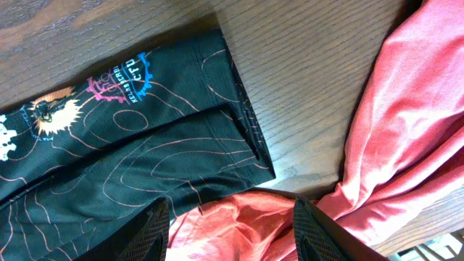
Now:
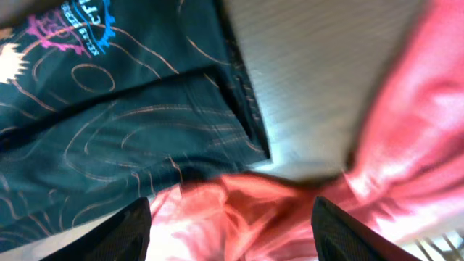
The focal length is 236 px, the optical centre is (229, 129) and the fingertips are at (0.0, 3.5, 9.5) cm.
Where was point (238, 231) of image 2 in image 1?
[251, 243]
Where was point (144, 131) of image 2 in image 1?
[170, 160]
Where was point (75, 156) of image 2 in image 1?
[112, 187]
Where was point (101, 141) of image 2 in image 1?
[134, 171]
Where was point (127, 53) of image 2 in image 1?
[160, 99]
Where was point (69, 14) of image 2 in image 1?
[119, 75]
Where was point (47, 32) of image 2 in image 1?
[101, 89]
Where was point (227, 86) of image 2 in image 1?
[237, 118]
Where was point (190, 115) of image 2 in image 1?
[210, 143]
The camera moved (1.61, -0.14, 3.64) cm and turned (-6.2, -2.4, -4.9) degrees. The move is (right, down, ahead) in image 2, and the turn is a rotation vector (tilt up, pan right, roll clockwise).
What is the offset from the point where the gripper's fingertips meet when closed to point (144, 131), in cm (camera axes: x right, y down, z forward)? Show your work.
Match in image 1: (170, 160)
Lens distortion: small
Corrected for the turn = (170, 160) rotated by (6.2, 2.4, 4.9) degrees = (179, 130)
Parallax in x = 179 - 144 = 35 px
Pixels from centre = 179 - 229 = -50 px
Depth = (focal length * move right - pixels from centre * move ahead) / parallax = (236 * 1.61 - (-50) * 3.64) / 35 = (379.96 - (-182)) / 35 = 561.96 / 35 = 16.1 cm
Right of the camera = (x - centre x) * depth / focal length = (144 - 229) * 16.1 / 236 = -5.8 cm
Down from the camera = (y - centre y) * depth / focal length = (131 - 129) * 16.1 / 236 = 0.1 cm
From the fingertips = (right, down, depth) - fingertips = (-5.8, 0.1, 16.1) - (0.0, 3.5, 9.5) = (-5.8, -3.4, 6.6) cm
Between the fingers? no
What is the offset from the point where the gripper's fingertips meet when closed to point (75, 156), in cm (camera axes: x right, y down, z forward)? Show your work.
Match in image 1: (112, 187)
Lens distortion: small
Corrected for the turn = (112, 187) rotated by (6.2, 2.4, 4.9) degrees = (123, 150)
Parallax in x = 123 - 75 = 48 px
Pixels from centre = 123 - 229 = -106 px
Depth = (focal length * move right - pixels from centre * move ahead) / parallax = (236 * 1.61 - (-106) * 3.64) / 48 = (379.96 - (-385.84)) / 48 = 765.8 / 48 = 16.0 cm
Right of the camera: about -10.6 cm
Down from the camera: about 1.9 cm
From the fingertips = (right, down, depth) - fingertips = (-10.6, 1.9, 16.0) - (0.0, 3.5, 9.5) = (-10.6, -1.6, 6.5) cm
Between the fingers? no
